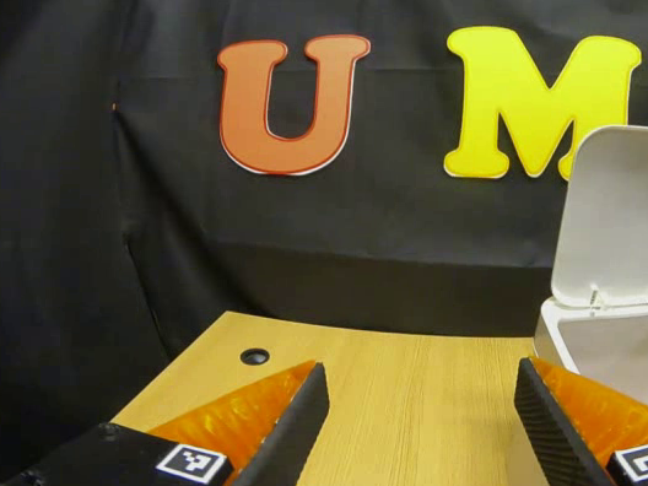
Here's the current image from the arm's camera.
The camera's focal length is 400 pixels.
Q: Depth reading at the wooden table at pixel 397,481? No need to be exact. Spell it out.
A: Three hundred ninety-seven millimetres.
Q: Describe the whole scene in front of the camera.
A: A light wooden table stands in front of a black cloth backdrop, with a large orange letter U and a yellow letter M fixed to the cloth. A white container with its lid raised sits at the right side of the table. Two gripper fingers with orange and black parts reach in from the bottom of the view.
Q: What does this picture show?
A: It shows a gripper over a wooden table with an open white container on the right and big colorful letters on a black cloth behind it.
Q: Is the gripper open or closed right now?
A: The gripper is open.
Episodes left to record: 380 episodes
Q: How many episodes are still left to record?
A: 380 episodes
